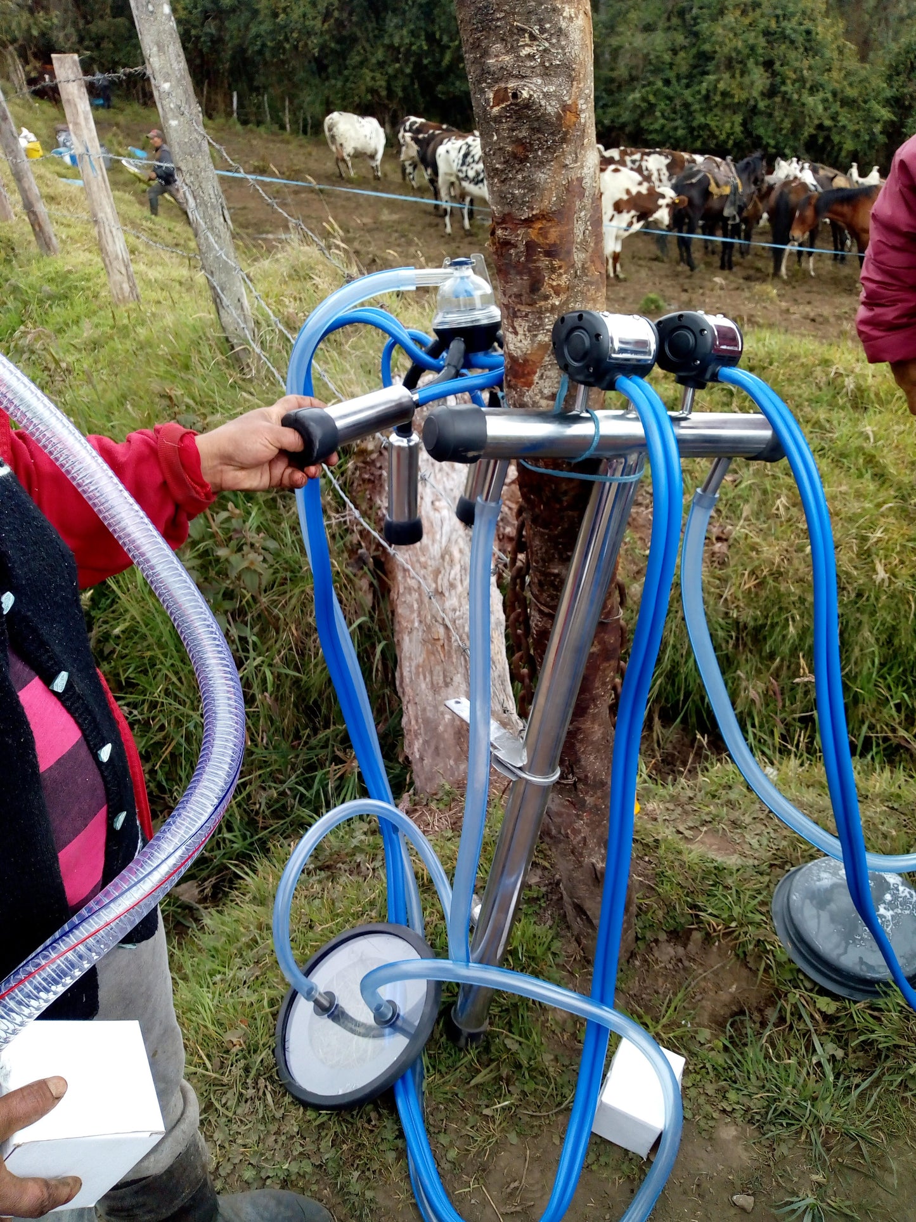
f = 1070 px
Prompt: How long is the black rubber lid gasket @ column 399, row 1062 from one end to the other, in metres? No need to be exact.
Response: 0.3

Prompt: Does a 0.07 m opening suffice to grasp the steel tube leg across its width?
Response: Yes

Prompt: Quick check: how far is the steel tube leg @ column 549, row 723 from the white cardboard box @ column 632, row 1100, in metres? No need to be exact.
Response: 0.6

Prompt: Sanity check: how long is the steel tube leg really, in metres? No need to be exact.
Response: 0.7

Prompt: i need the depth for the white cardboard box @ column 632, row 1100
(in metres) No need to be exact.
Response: 1.4

